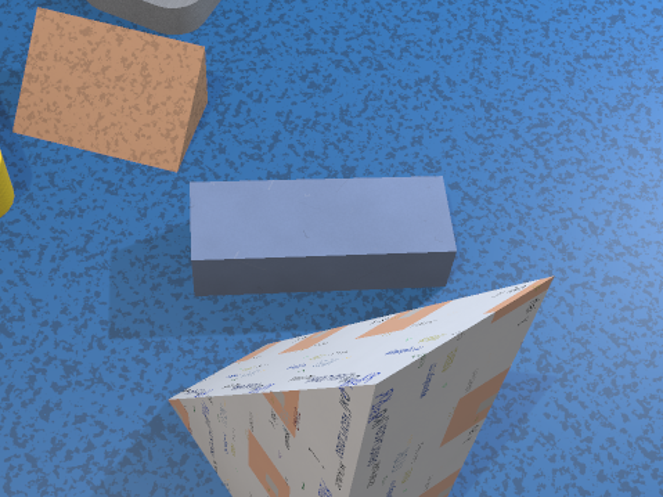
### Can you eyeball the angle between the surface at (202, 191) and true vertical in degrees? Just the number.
90

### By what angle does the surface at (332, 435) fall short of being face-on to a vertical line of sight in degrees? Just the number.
90

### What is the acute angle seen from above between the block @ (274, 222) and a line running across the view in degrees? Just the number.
5

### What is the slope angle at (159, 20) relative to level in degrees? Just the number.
90

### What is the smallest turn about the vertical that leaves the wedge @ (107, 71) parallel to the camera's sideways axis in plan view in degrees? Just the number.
14

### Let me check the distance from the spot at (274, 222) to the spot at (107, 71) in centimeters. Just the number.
10.8

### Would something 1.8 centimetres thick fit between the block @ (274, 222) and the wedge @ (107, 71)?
yes

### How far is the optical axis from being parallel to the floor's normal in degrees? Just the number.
35

